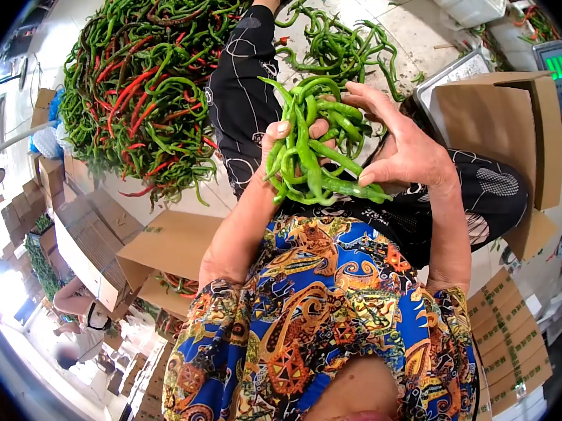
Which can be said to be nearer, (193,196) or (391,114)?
(391,114)

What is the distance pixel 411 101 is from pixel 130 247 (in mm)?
1027

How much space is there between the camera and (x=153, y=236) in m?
0.676

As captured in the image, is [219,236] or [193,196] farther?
[193,196]

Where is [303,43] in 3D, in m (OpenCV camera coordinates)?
(0.061, -0.473, 0.469)

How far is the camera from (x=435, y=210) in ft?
0.783

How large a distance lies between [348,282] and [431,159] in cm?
16.6

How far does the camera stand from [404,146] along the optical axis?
194mm

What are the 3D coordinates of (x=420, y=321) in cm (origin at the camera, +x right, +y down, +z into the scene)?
(15.8, 12.5, 18.2)

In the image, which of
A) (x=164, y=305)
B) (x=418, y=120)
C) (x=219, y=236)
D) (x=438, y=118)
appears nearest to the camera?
(x=219, y=236)

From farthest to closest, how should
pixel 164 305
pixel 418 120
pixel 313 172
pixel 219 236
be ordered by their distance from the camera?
1. pixel 164 305
2. pixel 418 120
3. pixel 219 236
4. pixel 313 172

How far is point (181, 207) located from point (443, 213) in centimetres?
85.0

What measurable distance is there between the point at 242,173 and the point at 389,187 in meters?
0.469

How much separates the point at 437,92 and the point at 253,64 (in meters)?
0.444

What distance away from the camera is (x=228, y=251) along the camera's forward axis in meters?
0.344

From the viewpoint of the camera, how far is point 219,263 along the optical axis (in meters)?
0.343

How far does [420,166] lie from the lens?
188mm

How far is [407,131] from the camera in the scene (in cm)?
19.0

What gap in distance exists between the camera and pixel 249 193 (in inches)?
13.62

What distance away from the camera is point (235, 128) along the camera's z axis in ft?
1.125

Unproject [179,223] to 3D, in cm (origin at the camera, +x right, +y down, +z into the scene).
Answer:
(-36.3, 4.4, 71.4)

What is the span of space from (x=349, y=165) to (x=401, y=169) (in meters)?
0.056

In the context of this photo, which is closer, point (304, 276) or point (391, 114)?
point (391, 114)
